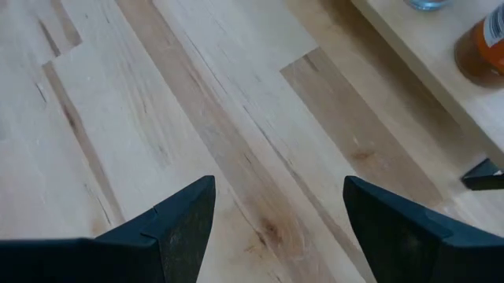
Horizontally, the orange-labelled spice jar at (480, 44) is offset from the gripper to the right.
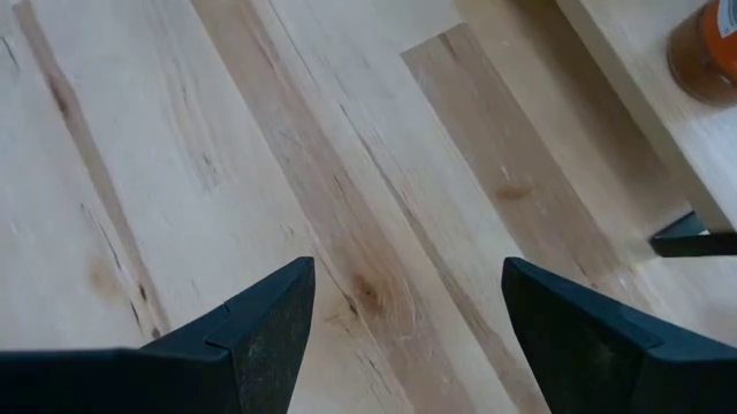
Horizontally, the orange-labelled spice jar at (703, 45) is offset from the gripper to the right.
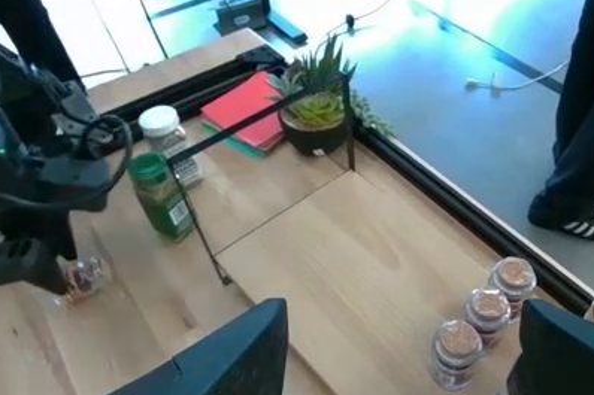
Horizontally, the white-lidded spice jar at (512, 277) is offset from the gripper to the right.
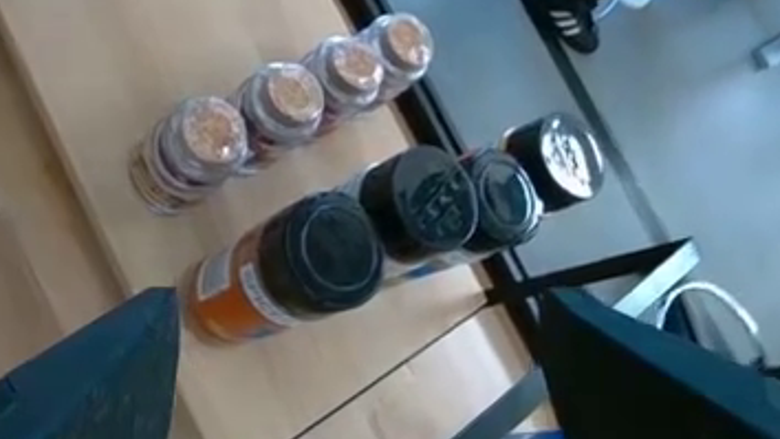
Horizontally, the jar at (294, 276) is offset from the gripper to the left.
